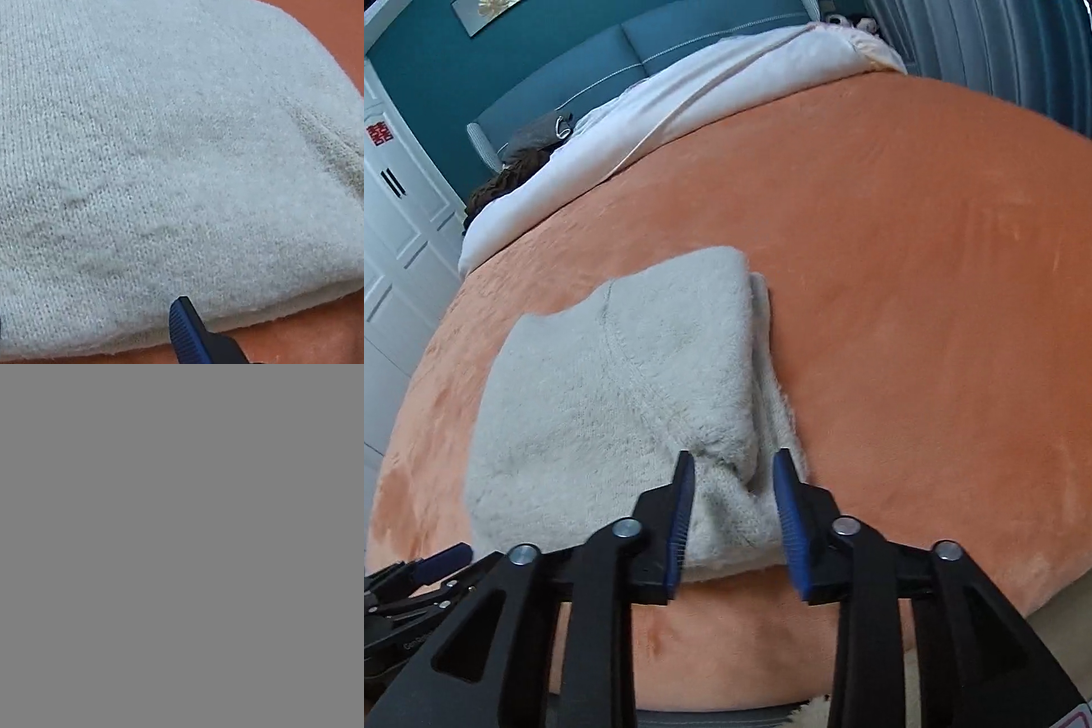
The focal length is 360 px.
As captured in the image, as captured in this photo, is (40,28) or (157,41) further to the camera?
(157,41)

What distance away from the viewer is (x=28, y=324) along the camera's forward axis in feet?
0.383

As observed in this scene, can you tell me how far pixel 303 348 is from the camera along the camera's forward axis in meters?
0.190

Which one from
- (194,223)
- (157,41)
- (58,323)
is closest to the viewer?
(58,323)

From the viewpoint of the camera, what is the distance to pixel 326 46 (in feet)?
1.339

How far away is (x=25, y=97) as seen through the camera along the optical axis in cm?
14.1

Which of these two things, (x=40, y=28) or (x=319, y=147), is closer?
(x=40, y=28)

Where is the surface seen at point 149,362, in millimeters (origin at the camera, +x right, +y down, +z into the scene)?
(-12, 86, 157)

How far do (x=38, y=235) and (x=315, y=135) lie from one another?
0.160 meters

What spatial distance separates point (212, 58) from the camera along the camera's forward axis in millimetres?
198

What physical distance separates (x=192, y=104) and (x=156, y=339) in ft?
0.358

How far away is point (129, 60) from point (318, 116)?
0.385 feet

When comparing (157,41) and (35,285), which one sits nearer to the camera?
(35,285)

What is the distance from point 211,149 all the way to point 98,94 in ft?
0.186

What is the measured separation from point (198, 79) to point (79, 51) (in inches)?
2.41

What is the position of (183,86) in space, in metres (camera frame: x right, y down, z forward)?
(0.002, -0.047, 0.173)

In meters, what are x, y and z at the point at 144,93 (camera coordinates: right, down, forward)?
(-0.016, -0.041, 0.161)

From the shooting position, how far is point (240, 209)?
158 mm

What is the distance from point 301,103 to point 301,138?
0.025 m

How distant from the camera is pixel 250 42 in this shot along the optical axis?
22.7 centimetres

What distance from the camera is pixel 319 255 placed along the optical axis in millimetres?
168

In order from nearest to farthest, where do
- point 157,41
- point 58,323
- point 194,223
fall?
1. point 58,323
2. point 194,223
3. point 157,41

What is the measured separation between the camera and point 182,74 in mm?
179
